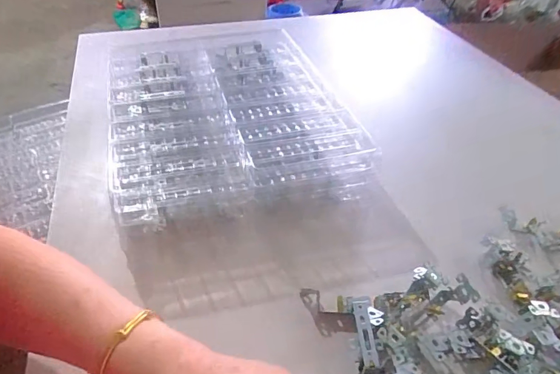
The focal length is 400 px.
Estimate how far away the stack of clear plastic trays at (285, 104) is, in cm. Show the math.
Edge pixels: (279, 29), (342, 200)
Physical span ~ 29.9 cm
Span in the image = sqrt((342 - 279)**2 + (200 - 29)**2) = 182 px
Distance from the camera = focal length * physical span / span in the image = 400 * 29.9 / 182 = 65.7 cm
